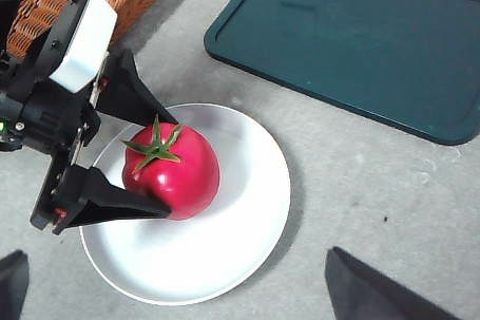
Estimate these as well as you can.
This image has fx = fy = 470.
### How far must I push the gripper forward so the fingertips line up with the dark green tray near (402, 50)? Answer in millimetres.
328 mm.

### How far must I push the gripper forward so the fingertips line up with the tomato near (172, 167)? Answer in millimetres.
225 mm.

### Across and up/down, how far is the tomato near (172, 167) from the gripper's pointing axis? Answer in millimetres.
Left 4 mm; down 70 mm.

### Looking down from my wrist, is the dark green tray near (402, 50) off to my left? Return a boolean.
False

